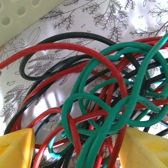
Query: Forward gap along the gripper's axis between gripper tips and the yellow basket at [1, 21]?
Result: About 4.4 cm along the axis.
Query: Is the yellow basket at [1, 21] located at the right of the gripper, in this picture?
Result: No.
